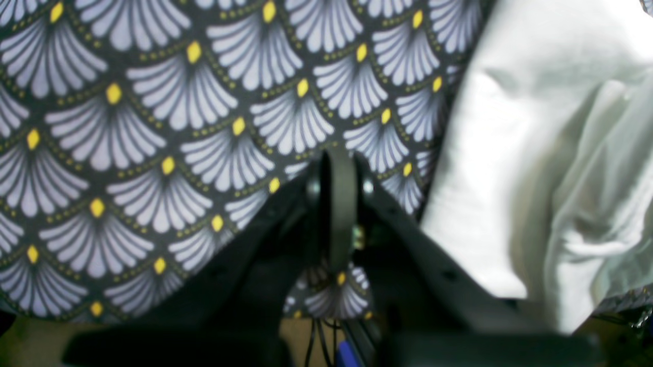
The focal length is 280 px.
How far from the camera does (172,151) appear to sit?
0.321 ft

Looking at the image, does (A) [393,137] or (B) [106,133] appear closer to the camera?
(B) [106,133]

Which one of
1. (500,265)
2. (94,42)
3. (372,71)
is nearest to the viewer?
(94,42)

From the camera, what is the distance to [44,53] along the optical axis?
0.260 feet

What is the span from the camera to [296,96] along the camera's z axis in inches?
4.13

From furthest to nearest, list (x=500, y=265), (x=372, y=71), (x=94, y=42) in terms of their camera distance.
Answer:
(x=500, y=265) → (x=372, y=71) → (x=94, y=42)

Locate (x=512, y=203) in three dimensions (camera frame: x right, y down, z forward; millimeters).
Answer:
(87, 8, 133)

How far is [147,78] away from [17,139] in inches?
1.70

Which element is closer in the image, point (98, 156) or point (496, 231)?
point (98, 156)

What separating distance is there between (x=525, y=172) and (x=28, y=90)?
0.626 ft

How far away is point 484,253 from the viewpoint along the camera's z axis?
0.135m

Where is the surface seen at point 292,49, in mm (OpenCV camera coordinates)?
(-14, -49, 100)

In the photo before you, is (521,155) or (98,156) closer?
(98,156)

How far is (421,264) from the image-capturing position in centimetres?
6.6

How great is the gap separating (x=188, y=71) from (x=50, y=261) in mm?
83

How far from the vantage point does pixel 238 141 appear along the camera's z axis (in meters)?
0.104

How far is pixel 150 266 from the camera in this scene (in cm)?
10.7

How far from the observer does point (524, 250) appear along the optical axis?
0.140 m

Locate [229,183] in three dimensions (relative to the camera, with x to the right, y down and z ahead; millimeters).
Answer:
(-40, -1, 107)

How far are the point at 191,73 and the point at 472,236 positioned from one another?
135 mm

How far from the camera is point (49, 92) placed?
0.270 feet

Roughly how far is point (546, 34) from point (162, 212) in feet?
0.549

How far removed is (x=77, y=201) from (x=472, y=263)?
163 millimetres
